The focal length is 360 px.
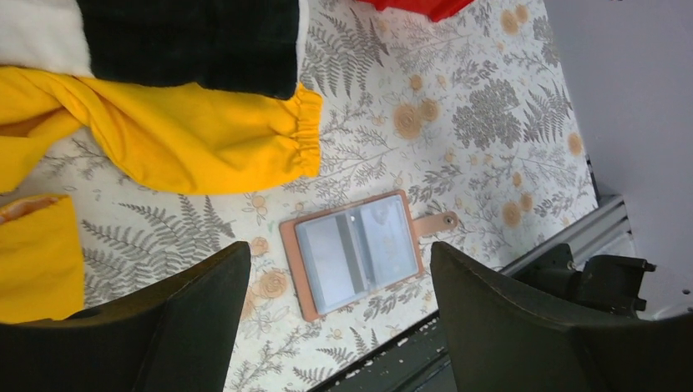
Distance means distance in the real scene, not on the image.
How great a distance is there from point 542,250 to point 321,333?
377 mm

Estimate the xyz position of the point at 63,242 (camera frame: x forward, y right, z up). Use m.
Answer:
(0.265, -0.211, -0.035)

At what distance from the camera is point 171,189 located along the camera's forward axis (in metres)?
0.30

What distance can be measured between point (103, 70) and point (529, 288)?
293 mm

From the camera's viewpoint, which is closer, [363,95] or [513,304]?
[513,304]

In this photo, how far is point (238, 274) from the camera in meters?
0.13

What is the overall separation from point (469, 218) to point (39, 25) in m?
0.47

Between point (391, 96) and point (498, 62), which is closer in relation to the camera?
point (391, 96)

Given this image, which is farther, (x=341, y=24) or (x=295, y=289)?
(x=341, y=24)

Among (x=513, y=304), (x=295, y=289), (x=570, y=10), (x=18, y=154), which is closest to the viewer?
(x=513, y=304)

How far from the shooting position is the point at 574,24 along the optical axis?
62.7cm

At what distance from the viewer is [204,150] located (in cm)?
29.8

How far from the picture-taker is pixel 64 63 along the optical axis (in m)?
0.24

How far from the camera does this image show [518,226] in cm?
53.3

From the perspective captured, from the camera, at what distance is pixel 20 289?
0.822ft

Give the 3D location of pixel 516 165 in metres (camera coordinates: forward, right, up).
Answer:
(0.543, 0.258, 0.046)

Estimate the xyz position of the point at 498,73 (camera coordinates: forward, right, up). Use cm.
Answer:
(54.2, 23.0, 18.5)

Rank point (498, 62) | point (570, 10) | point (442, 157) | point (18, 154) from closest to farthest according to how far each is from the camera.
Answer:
1. point (18, 154)
2. point (442, 157)
3. point (498, 62)
4. point (570, 10)

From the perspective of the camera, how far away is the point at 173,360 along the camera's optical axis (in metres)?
0.08

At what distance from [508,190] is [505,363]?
0.49 metres

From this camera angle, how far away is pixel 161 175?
0.971ft

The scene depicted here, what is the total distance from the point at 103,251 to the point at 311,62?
0.886 feet
